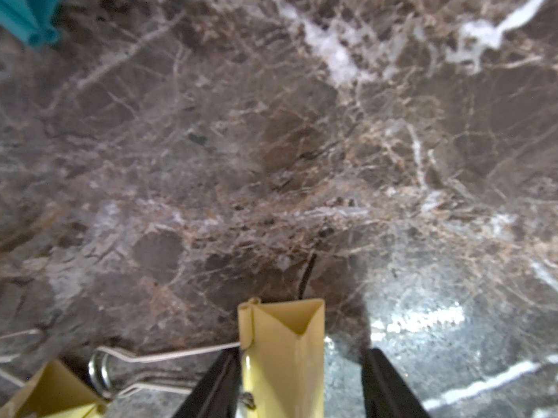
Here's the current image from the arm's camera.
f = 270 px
TCP centering move for the yellow clip at (269,322) (centimetres; positive means right and up)	(-1.0, 2.2)
